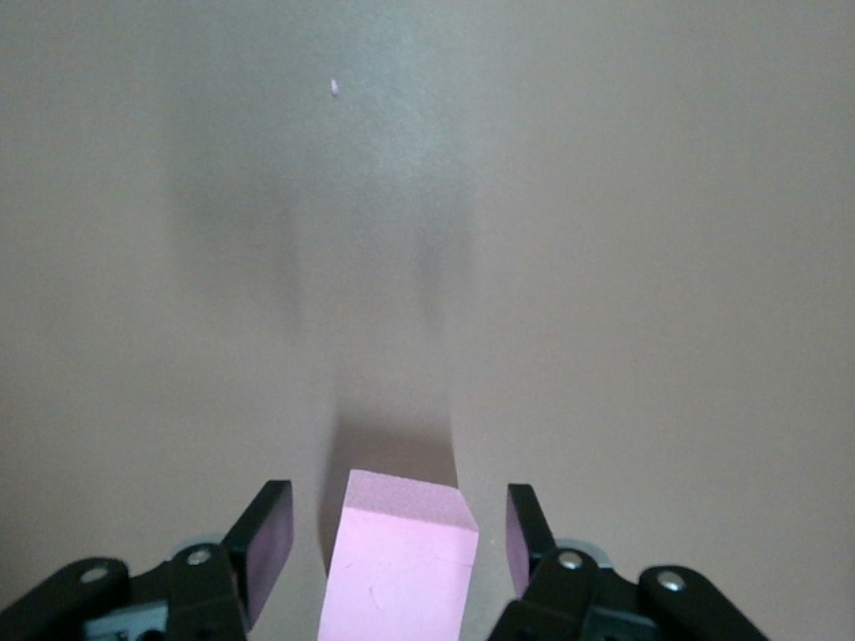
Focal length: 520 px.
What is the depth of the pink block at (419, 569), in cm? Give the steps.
Real size ≈ 5.9 cm
Edge pixels: (334, 554), (469, 579)
Size in the image = sqrt((469 - 334)^2 + (579 - 554)^2) = 137 px
Distance from the camera = focal length * real size / size in the image = 520 * 5.9 / 137 = 22.4 cm
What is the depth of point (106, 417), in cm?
26.1
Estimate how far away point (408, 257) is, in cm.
27.7
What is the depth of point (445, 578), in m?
0.22
